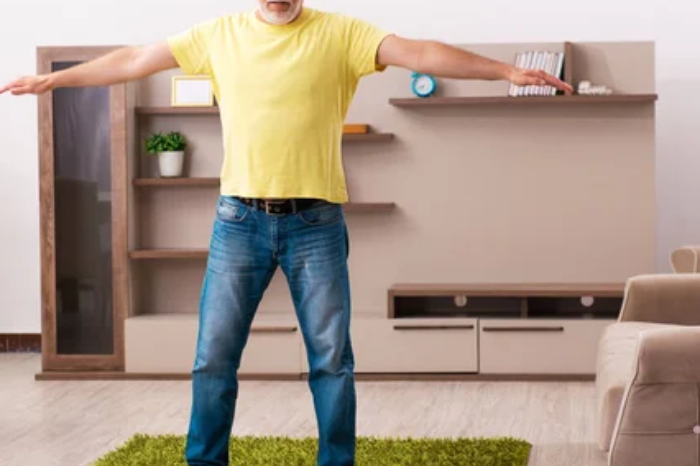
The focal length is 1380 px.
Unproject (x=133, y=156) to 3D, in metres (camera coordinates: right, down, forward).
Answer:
(-1.04, -0.37, 6.67)

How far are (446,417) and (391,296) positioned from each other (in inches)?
43.4

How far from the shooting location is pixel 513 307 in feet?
21.6

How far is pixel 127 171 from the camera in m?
6.50

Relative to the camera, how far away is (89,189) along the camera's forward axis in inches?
257

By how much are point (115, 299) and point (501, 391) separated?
189cm

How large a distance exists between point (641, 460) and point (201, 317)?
1.28m

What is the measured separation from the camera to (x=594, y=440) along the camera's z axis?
4858mm

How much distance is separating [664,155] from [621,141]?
550 millimetres

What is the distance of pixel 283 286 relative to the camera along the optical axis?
680 centimetres

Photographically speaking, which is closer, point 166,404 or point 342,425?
point 342,425

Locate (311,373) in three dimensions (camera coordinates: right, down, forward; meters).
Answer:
(-0.11, 0.39, 3.85)

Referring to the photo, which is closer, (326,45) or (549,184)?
(326,45)

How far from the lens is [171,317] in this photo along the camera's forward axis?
662cm

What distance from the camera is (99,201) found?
654 centimetres

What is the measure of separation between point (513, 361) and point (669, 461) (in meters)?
2.97

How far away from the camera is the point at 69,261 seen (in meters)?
6.56

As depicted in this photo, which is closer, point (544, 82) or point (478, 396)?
point (544, 82)

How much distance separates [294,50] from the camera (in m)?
3.66

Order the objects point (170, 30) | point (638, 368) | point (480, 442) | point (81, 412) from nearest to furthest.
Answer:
point (638, 368), point (480, 442), point (81, 412), point (170, 30)

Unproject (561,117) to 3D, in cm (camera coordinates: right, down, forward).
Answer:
(99, -54, 647)

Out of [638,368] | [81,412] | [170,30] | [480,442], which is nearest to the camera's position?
[638,368]

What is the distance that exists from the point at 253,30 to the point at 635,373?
4.43 feet
